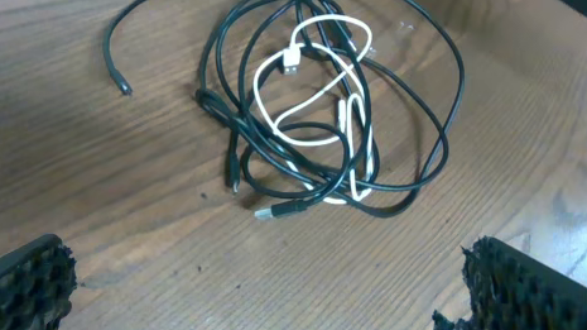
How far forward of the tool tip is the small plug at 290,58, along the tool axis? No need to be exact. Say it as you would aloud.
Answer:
Twenty-eight centimetres.
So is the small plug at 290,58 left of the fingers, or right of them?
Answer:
Right.
